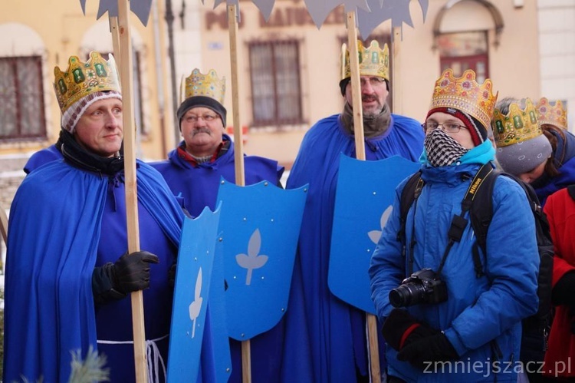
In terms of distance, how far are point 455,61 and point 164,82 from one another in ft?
16.5

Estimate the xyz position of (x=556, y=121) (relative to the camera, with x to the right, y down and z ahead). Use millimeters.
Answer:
(1311, -340, 5051)

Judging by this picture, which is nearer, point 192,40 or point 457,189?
point 457,189

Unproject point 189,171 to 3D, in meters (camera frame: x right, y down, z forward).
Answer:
(-0.53, -0.11, 5.66)

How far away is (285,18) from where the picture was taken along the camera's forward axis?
17.6 m

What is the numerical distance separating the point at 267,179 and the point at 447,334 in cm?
230

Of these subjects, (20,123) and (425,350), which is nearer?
(425,350)

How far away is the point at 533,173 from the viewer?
4.36 meters

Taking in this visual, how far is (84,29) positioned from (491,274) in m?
14.2

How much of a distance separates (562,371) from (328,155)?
1.72 metres

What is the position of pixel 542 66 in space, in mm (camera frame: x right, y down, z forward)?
(4521, -2216, 18406)

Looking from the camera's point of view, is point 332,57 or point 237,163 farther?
point 332,57

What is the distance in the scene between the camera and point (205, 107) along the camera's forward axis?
5.80 metres

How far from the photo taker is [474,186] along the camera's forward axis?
11.5ft

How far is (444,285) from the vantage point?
3.46 m

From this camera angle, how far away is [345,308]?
5.13m

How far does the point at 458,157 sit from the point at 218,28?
14371mm

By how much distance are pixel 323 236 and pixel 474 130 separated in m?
1.64

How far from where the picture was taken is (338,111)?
18.1 meters

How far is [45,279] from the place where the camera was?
3666 millimetres

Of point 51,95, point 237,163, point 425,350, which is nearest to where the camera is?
point 425,350

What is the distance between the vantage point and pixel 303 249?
5.21 meters

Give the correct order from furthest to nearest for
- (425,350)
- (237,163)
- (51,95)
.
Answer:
(51,95), (237,163), (425,350)
